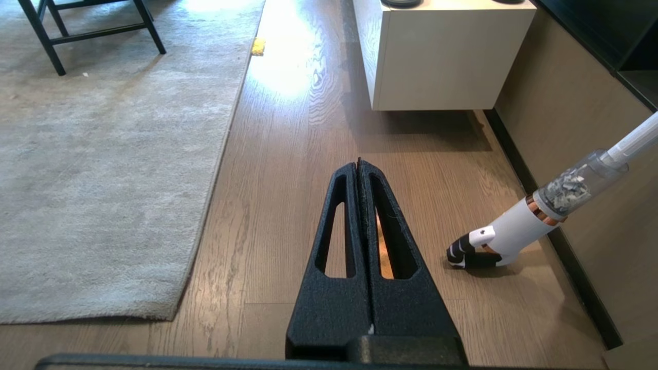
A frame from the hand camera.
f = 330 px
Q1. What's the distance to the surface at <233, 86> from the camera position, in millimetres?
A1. 1306 mm.

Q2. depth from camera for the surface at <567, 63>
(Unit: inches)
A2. 30.9 in.

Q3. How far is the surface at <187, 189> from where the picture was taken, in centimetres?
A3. 95.7 cm.

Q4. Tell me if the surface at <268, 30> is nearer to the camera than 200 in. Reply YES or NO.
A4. YES.

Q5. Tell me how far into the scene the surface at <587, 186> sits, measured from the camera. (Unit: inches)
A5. 23.7 in.

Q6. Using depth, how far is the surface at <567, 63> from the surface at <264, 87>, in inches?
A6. 39.0 in.

